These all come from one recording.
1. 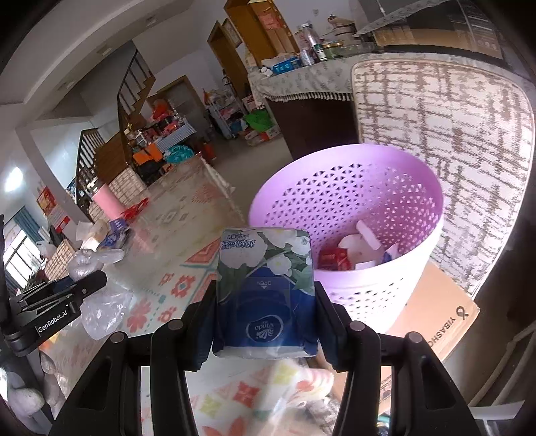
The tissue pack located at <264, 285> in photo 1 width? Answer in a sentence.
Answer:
I'd estimate 0.050 m.
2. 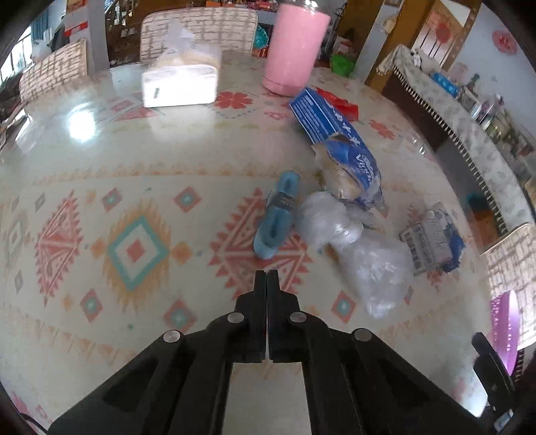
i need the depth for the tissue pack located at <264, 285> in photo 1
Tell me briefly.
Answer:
Around 0.100 m.
